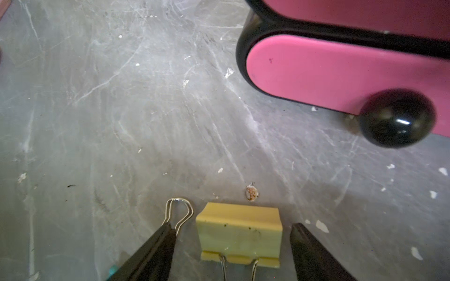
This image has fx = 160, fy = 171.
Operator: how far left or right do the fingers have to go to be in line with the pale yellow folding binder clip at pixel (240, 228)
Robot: right 0.5 centimetres
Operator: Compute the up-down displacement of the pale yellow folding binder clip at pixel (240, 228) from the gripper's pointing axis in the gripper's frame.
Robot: up 0.6 centimetres
